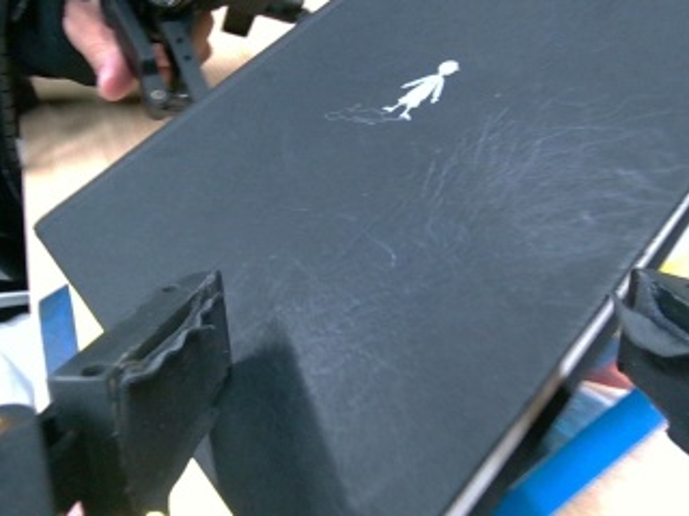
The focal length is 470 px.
Q: Is the black book seen at (446, 246) set back farther from the camera than the spot at (442, 48)? (Y/N)
A: N
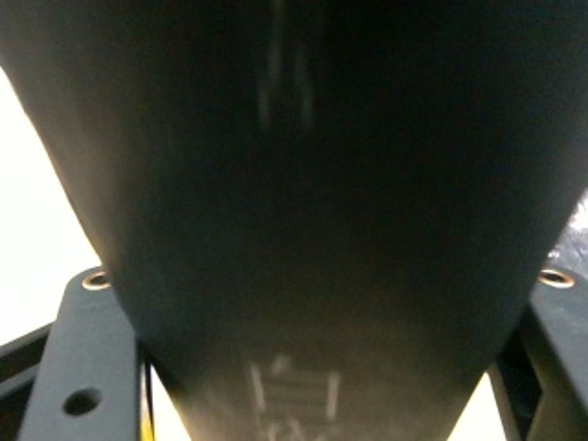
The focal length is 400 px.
Q: Is the spot at (79, 364) set back farther from the camera than the spot at (4, 261)? (Y/N)
A: N
